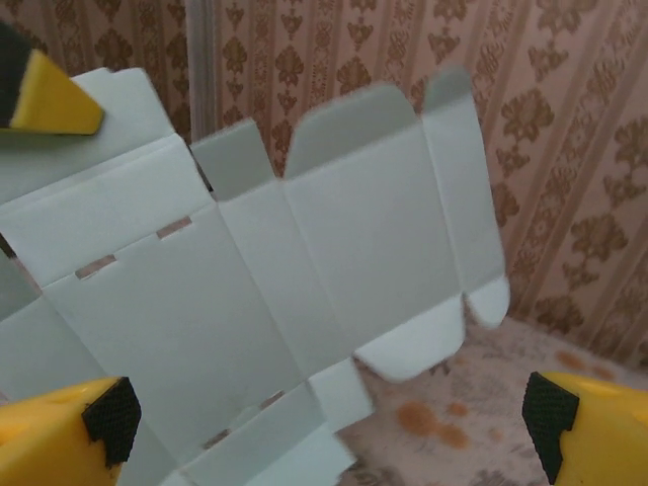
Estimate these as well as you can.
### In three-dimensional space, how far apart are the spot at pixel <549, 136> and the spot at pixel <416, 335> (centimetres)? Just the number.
40

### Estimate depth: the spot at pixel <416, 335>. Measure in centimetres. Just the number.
29

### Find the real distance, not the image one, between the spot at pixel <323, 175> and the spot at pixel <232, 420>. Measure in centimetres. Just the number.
17

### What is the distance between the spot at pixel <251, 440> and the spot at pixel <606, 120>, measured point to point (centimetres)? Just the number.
55

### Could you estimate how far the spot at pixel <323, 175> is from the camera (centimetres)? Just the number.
24

